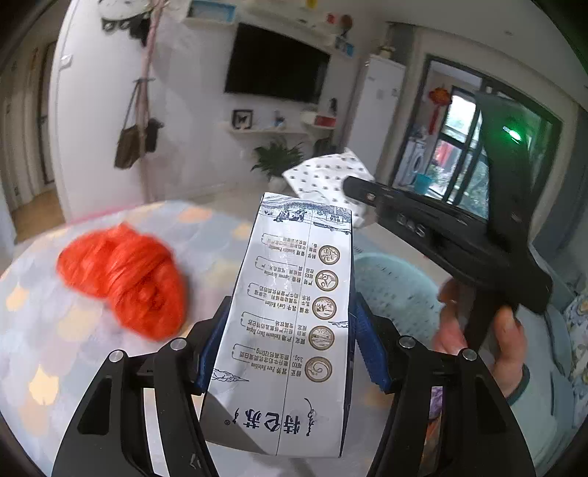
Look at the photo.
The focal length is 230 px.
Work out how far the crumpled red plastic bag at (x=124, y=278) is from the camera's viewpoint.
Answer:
0.5 feet
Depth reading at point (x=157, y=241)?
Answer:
0.6 feet
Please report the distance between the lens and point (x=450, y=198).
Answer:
7.9 feet
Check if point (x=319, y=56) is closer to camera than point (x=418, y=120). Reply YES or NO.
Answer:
YES
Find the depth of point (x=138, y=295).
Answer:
0.5 feet
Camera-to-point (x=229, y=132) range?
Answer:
5.4 feet
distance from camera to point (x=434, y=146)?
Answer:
10.8 feet
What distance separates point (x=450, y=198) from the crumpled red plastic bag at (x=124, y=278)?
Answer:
10.5 feet
